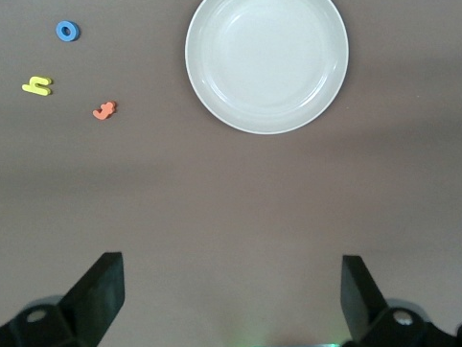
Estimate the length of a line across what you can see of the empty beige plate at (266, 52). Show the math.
Physical size ≈ 19.7 cm
Edges: (185, 52), (348, 52)
Size in pixels = 348 - 185 = 163 px
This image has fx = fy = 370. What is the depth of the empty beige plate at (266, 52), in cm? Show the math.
Distance from the camera = focal length · physical size / size in pixels = 370 · 19.7 / 163 = 44.7 cm
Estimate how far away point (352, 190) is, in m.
0.532
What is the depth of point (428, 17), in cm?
45.4
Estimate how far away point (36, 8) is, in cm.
45.9
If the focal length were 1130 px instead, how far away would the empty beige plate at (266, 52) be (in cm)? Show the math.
Distance from the camera = focal length · physical size / size in pixels = 1130 · 19.7 / 163 = 136.6 cm
